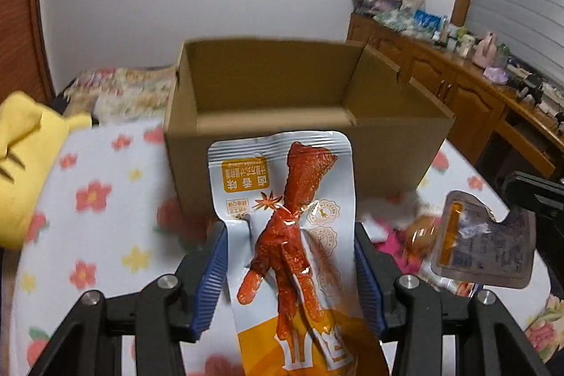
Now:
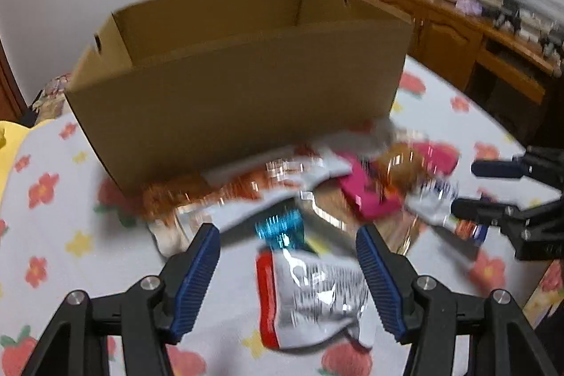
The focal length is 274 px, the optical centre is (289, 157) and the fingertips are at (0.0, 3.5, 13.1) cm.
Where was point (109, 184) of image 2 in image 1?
[169, 208]
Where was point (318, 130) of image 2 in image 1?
[363, 195]
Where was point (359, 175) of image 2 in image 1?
[392, 242]
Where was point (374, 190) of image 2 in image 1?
[401, 255]
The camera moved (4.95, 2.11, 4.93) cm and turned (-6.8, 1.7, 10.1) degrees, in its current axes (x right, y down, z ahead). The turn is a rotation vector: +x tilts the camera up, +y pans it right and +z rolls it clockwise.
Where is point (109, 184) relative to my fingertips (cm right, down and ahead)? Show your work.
In image 1: (169, 208)
Lens distortion: too large to triangulate
Depth ≈ 23.5 cm
Right of the camera ≈ -18.4 cm
Down from the camera ≈ 2.7 cm
From the fingertips = (right, down, depth) - fingertips = (-18.4, 2.7, 23.5) - (0.0, 3.5, 13.1) = (-18.4, -0.8, 10.4) cm
Between the fingers? no
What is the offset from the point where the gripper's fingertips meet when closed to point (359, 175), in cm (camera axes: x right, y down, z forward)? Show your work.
In image 1: (392, 242)
Lens distortion: too large to triangulate
Depth ≈ 21.2 cm
Right of the camera = (x - centre x) · depth / focal length = (359 - 289) · 21.2 / 274 = 5.4 cm
Down from the camera = (y - centre y) · depth / focal length = (175 - 157) · 21.2 / 274 = 1.4 cm
From the fingertips = (right, down, depth) - fingertips = (5.4, 1.4, 21.2) - (0.0, 3.5, 13.1) = (5.4, -2.1, 8.1) cm
Between the fingers? no
